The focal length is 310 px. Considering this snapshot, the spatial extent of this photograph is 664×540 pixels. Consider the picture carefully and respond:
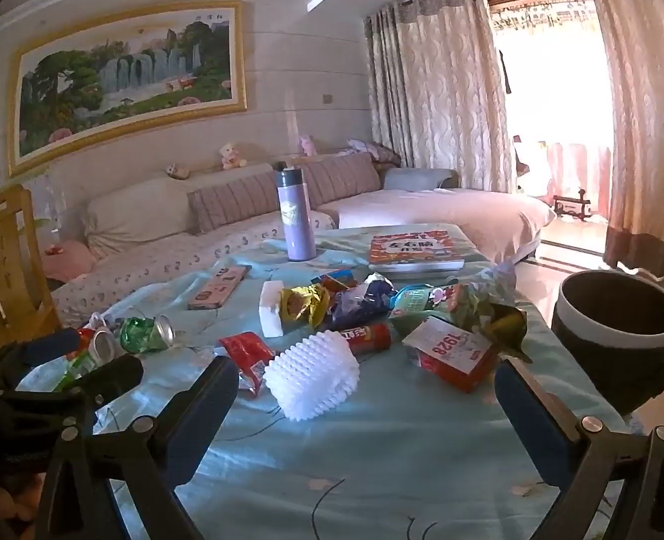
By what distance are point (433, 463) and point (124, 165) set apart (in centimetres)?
243.7

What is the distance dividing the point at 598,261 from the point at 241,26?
129.67 inches

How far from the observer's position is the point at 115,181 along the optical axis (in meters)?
1.776

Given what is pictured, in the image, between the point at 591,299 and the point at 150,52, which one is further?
the point at 150,52

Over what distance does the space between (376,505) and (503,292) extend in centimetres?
25.6

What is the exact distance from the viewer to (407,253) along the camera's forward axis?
1.818 ft

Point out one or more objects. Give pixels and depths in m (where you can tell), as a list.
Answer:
- red carton (451, 354): 0.259 m
- red can (366, 337): 0.326 m
- wooden chair (14, 257)
- white foam fruit net (314, 379)
- purple flask (299, 217): 0.620 m

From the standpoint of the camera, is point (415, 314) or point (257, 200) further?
point (257, 200)

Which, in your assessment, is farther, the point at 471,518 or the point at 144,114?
the point at 144,114

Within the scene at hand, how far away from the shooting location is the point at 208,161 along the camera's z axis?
2.143 meters

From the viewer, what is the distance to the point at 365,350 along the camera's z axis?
0.326m

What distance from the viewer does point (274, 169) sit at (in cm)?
240.3

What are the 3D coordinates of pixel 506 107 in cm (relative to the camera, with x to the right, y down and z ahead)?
(119.0, -114.7, 167.7)

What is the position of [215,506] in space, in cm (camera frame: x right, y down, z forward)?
(-9.7, 18.1, 17.4)

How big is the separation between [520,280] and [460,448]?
1549mm

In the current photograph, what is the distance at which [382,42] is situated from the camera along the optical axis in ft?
7.578

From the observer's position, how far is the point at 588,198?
7.713ft

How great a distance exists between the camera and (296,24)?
7.070ft
